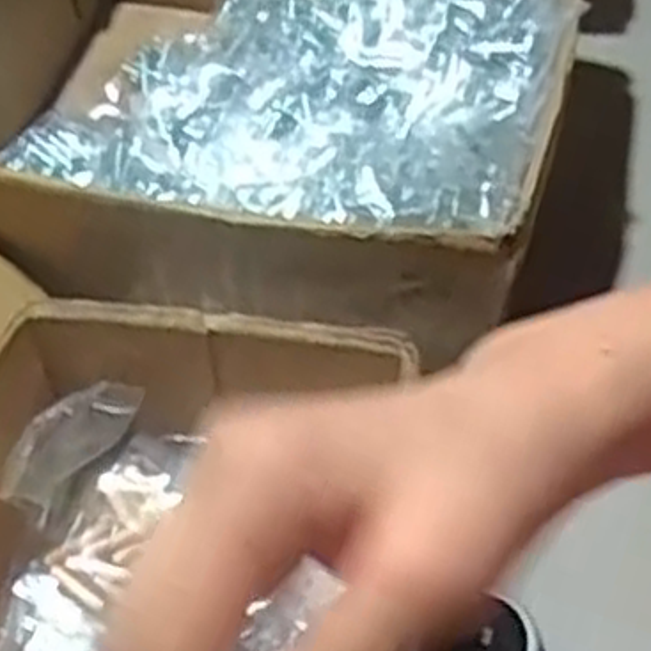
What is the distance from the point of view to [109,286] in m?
0.59

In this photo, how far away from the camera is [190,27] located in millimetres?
760

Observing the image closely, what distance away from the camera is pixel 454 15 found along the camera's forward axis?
61.7 centimetres

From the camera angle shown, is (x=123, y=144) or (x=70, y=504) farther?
(x=123, y=144)

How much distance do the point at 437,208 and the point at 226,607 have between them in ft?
1.03

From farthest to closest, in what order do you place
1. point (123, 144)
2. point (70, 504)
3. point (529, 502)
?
1. point (123, 144)
2. point (70, 504)
3. point (529, 502)

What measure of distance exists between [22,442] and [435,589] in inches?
10.86

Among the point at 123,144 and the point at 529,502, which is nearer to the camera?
the point at 529,502

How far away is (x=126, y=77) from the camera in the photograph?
0.74 meters

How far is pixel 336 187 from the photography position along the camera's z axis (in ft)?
1.89

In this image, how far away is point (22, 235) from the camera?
576mm

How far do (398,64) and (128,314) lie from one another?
0.21m

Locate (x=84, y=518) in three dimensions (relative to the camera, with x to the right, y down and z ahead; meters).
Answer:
(-0.100, 0.080, 0.501)

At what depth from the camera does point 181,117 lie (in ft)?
2.17

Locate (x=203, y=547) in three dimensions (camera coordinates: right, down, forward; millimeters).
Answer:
(-27, 49, 270)

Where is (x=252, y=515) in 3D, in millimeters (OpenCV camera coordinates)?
(-16, 42, 267)

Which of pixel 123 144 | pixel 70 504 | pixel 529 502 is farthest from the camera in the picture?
pixel 123 144

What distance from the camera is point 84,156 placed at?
66.3 cm

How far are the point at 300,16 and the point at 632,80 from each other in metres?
0.21

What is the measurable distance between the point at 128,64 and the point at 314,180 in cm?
22.0

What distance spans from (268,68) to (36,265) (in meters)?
0.17

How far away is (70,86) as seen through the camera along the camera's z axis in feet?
2.52
